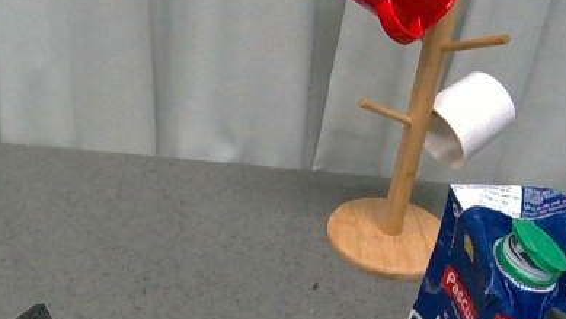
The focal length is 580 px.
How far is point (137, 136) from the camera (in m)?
0.72
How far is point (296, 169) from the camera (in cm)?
72.4
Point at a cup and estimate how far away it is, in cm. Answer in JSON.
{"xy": [473, 109], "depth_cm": 52.0}
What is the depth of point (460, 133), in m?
0.52
